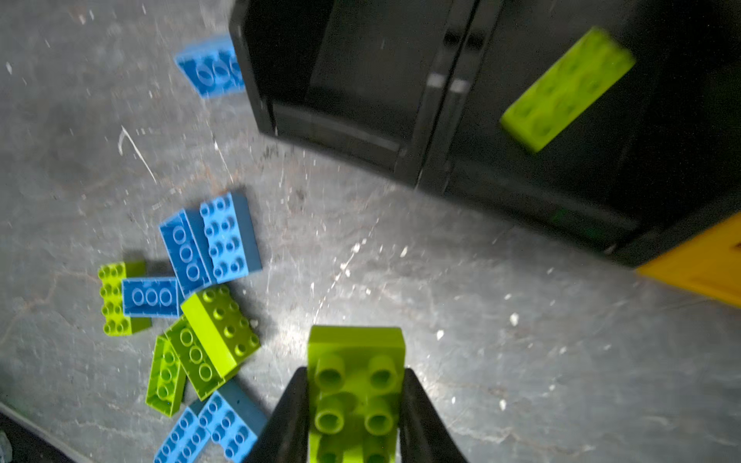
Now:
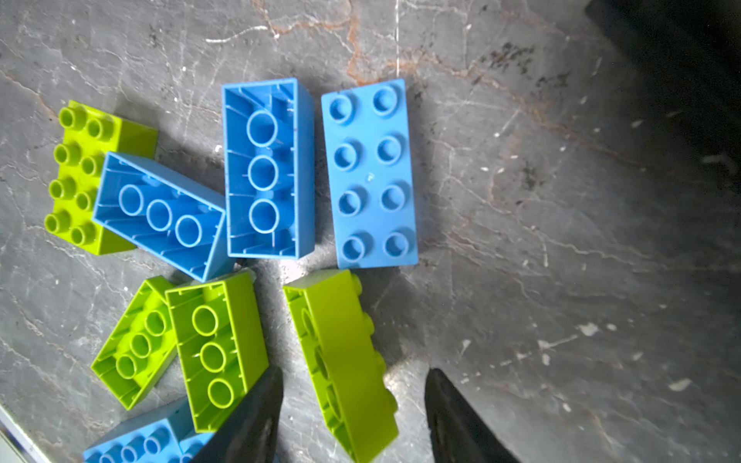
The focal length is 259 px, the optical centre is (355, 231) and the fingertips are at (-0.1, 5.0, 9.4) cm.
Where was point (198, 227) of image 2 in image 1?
[169, 292]
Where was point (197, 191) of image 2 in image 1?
[165, 277]
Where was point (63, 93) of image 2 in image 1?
[98, 265]
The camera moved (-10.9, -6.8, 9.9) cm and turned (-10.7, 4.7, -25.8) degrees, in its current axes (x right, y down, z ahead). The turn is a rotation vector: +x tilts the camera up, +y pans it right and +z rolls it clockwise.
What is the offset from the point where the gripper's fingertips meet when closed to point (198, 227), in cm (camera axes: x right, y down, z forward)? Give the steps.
Match in image 1: (169, 292)
Lens distortion: small, but non-square pixels can throw off triangulation
Depth ~ 11.0 cm
Right of the camera = (x - centre x) * depth / focal length = (198 - 355) * 11.0 / 259 = -6.7 cm
Down from the camera = (y - centre y) * depth / focal length = (227 - 231) * 11.0 / 259 = -0.2 cm
From the fingertips = (right, down, depth) - fingertips = (-6.7, -0.2, 11.0) - (-0.1, 5.0, 9.4) = (-6.6, -5.2, 1.6) cm
Between the fingers? no
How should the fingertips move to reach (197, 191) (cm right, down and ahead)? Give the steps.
Match in image 1: (165, 277)
Lens distortion: small
Without the rotation = (165, 277) rotated by (10.7, -4.7, 25.8) degrees = (137, 132)
Disparity in x = 137 - 197 = -60 px
Pixels from centre = 137 - 355 = -218 px
Depth = (focal length * move right - pixels from centre * move ahead) / disparity = (259 * (-10.9) - (-218) * 9.9) / (-60) = (-2823.1 - (-2158.2)) / (-60) = -664.9 / (-60) = 11.1 cm
Right of the camera = (x - centre x) * depth / focal length = (197 - 355) * 11.1 / 259 = -6.8 cm
Down from the camera = (y - centre y) * depth / focal length = (191 - 231) * 11.1 / 259 = -1.7 cm
From the fingertips = (right, down, depth) - fingertips = (-6.8, -1.7, 11.1) - (-0.1, 5.0, 9.4) = (-6.7, -6.7, 1.7) cm
Between the fingers? no
